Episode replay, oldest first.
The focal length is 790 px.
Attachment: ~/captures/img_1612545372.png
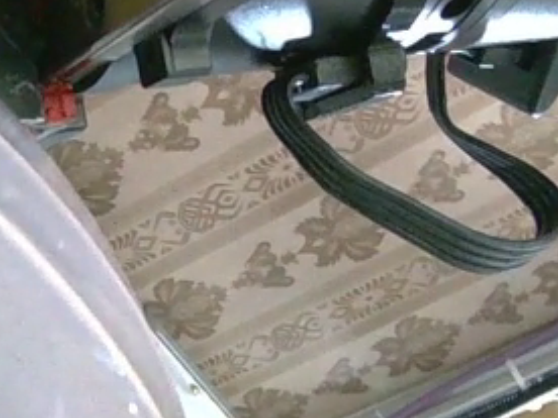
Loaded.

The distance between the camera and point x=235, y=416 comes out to 668 mm.
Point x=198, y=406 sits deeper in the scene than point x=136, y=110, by 92 mm.
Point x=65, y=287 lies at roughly 64 mm from the camera.
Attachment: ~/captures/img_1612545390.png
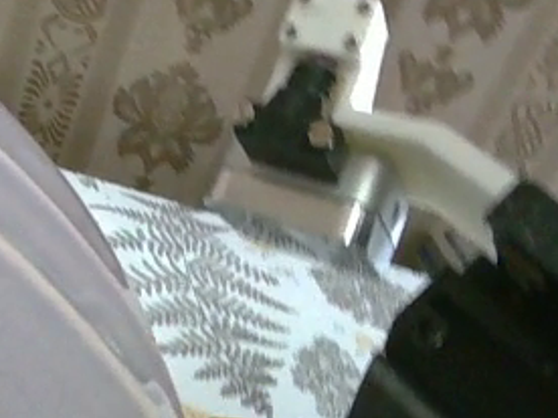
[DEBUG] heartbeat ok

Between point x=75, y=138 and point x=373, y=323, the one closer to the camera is point x=373, y=323.
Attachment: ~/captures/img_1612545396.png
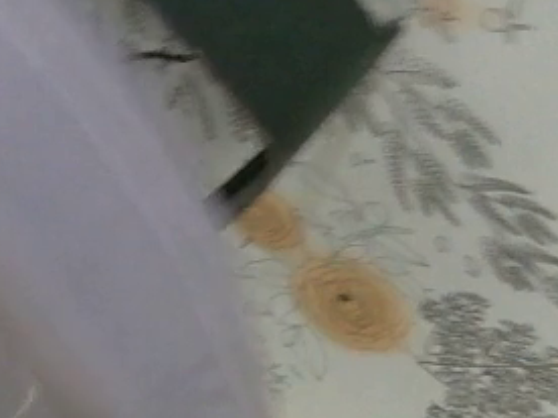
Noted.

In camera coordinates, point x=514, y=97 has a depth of 202 mm.
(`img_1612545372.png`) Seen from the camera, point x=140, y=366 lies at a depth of 70 mm.
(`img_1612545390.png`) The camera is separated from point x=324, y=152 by 174 mm.
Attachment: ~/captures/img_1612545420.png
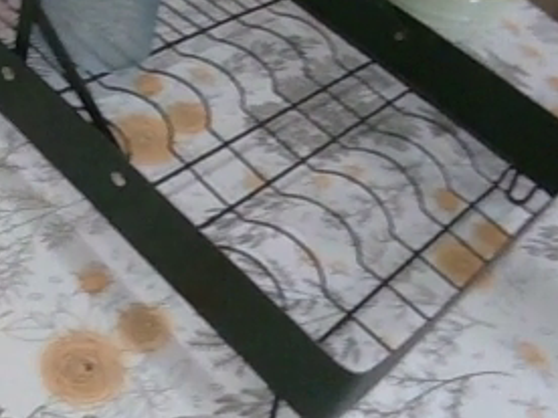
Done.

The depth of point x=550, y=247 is 569 mm.
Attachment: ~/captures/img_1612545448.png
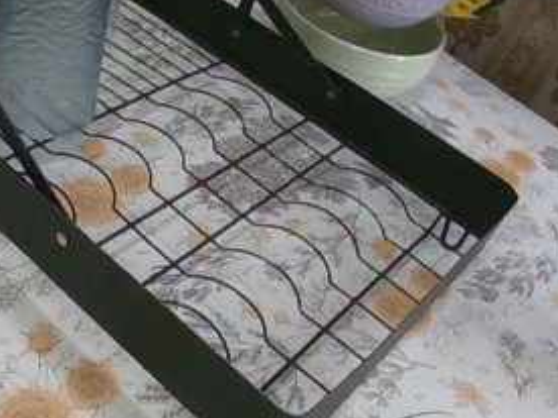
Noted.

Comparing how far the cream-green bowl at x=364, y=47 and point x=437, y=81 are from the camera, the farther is point x=437, y=81.
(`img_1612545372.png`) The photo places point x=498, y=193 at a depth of 585 mm.
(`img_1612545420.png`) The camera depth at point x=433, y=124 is 621 mm.
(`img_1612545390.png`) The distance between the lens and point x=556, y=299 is 135 mm.
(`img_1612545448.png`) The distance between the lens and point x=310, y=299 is 521 mm.
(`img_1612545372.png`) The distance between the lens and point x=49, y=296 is 61 mm.
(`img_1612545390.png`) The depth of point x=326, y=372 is 344 mm.
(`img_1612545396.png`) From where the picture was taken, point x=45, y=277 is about 63 mm away.
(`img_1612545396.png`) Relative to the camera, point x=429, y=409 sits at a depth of 282 mm.
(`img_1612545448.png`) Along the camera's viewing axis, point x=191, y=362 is 377 mm out.
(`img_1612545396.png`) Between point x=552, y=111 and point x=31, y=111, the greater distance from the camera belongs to point x=552, y=111.
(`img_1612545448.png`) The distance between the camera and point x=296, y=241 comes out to 558 mm.
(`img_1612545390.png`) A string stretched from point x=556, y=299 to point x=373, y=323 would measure 265 mm.
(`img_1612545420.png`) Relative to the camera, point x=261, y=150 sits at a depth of 537 mm.
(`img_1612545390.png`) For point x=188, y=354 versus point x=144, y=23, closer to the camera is point x=188, y=354.
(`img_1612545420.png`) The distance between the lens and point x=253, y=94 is 575 mm.
